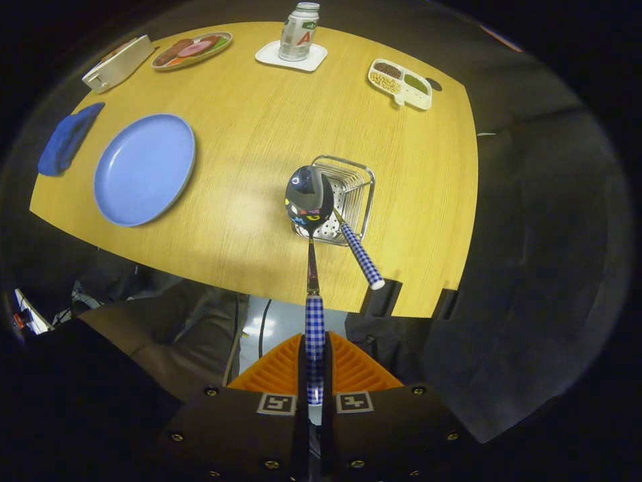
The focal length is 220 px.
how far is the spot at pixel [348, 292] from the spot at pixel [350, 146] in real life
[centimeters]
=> 27.1 centimeters.
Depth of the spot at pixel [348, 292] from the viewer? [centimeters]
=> 34.1 centimeters.
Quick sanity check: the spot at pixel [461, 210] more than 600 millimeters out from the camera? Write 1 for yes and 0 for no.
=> 0
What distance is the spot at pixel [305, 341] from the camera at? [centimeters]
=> 12.5 centimeters.
